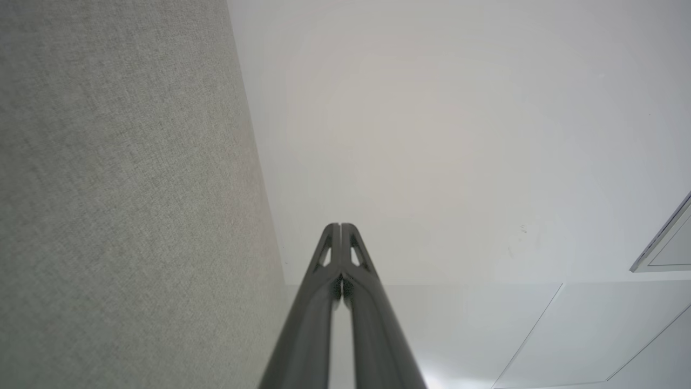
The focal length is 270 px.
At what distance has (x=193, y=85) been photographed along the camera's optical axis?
0.229 meters

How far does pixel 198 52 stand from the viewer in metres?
0.240

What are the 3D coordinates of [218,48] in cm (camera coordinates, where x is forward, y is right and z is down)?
(28.1, -13.9, -14.6)

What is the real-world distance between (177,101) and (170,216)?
0.297 ft

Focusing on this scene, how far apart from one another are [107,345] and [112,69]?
0.159 meters

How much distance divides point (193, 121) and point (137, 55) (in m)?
0.066

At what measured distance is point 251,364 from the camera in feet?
1.114

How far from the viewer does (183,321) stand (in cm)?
20.3

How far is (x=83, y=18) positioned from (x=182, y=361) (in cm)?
24.2

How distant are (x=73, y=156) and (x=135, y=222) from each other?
2.04 inches

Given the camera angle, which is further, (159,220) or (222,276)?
(222,276)

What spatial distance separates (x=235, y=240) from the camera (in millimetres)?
300

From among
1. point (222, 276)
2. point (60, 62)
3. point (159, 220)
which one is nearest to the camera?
point (60, 62)

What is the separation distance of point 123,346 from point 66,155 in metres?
0.116

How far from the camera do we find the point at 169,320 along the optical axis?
18.8cm

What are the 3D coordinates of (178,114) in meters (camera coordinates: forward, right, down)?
(0.207, -0.134, -0.055)

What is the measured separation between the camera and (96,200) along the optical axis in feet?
0.448

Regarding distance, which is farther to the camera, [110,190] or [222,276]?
[222,276]

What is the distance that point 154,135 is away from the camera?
17.9 cm

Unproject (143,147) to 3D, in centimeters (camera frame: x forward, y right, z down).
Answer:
(16.9, -13.4, -2.3)

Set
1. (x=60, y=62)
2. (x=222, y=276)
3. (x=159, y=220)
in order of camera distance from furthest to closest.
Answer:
(x=222, y=276) > (x=159, y=220) > (x=60, y=62)

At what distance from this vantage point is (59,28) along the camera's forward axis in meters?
0.118

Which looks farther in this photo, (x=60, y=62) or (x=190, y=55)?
(x=190, y=55)
